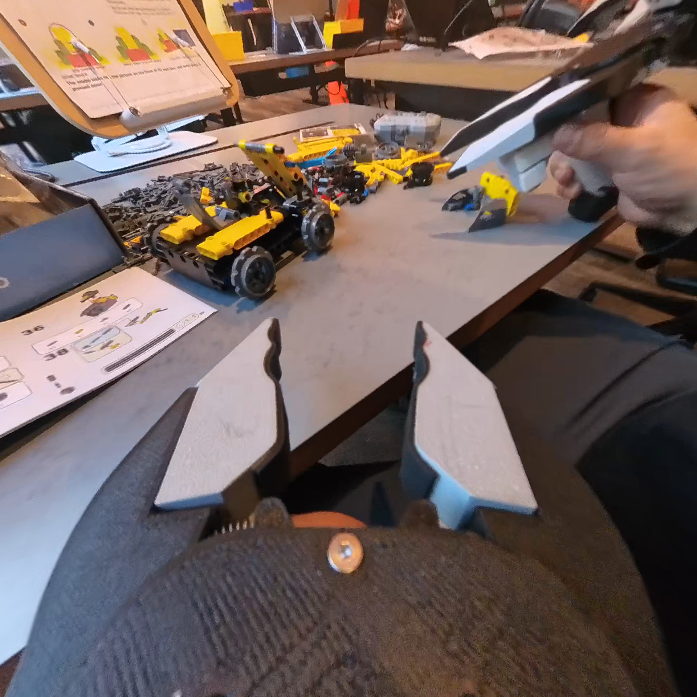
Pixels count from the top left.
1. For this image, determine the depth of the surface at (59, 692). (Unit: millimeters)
approximately 37 mm
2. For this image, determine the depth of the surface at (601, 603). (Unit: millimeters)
approximately 47 mm
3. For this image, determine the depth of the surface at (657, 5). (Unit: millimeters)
approximately 204 mm
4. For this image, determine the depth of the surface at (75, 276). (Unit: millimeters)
approximately 256 mm
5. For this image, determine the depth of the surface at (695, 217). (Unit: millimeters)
approximately 230 mm
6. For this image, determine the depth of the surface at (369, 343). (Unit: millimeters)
approximately 197 mm
